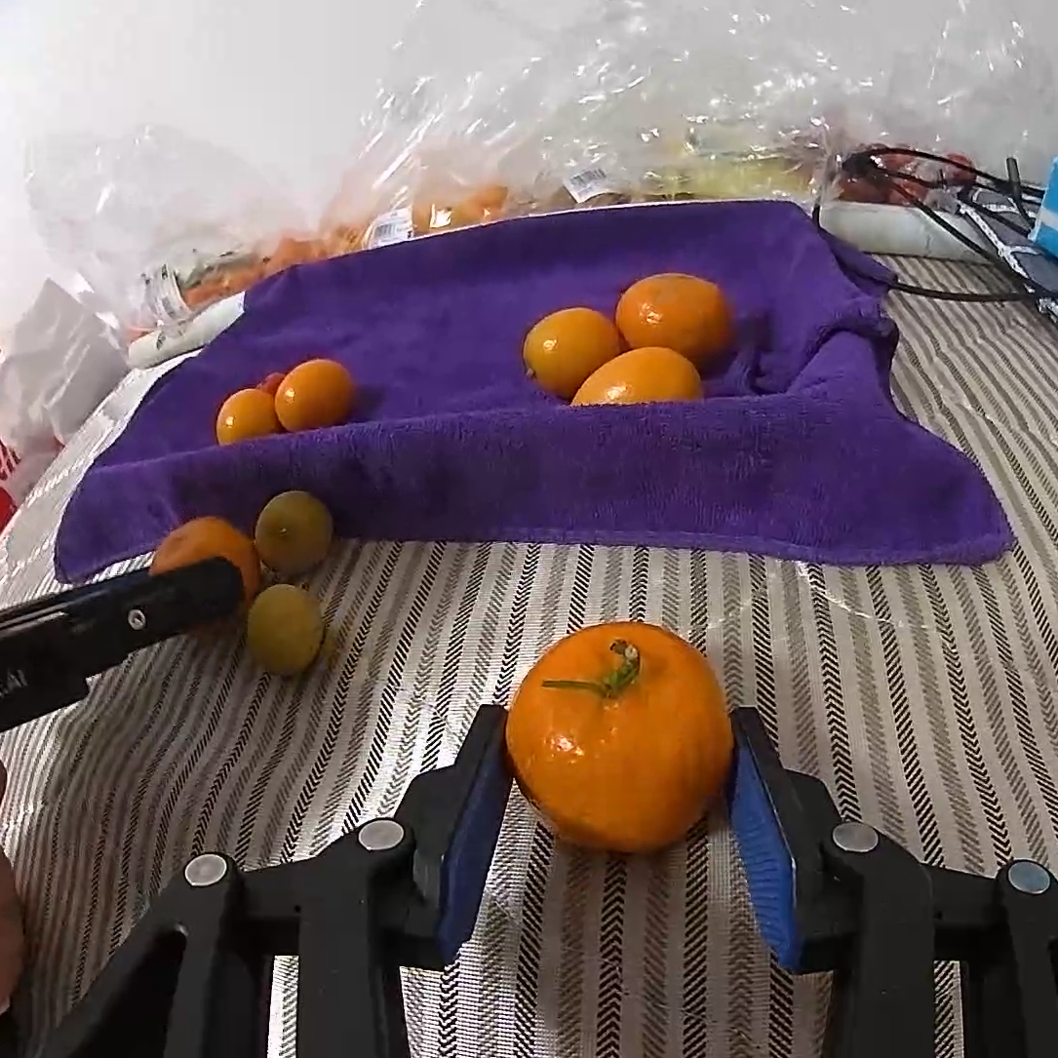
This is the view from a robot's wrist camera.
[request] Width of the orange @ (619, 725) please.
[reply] Probably around 4.0 centimeters.
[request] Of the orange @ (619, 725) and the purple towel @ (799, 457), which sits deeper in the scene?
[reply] Looks like the purple towel.
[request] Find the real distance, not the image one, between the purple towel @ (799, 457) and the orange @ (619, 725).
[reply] Approximately 8.4 centimeters.
